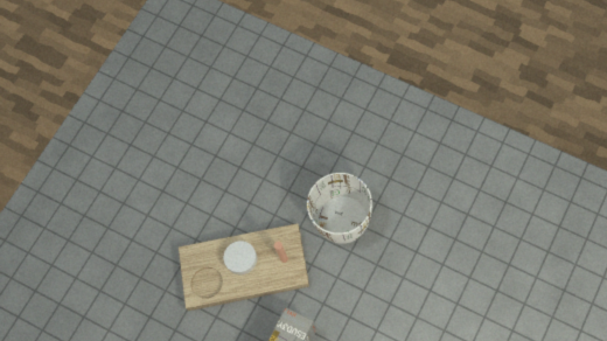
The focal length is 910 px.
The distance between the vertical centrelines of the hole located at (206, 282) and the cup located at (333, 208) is 18.2 centimeters.
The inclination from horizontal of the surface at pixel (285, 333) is 0°.
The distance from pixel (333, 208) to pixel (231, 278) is 15.2 centimeters.
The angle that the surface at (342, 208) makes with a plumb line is 90°.
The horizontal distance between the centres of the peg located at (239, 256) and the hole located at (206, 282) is 4.9 centimeters.
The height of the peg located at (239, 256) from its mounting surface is 1.3 centimeters.
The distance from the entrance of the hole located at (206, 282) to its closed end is 0.6 centimeters.
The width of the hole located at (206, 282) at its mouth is 3.9 centimeters.
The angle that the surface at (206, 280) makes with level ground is 0°.
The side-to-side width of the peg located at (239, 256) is 3.9 centimeters.
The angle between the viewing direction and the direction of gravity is 22°.
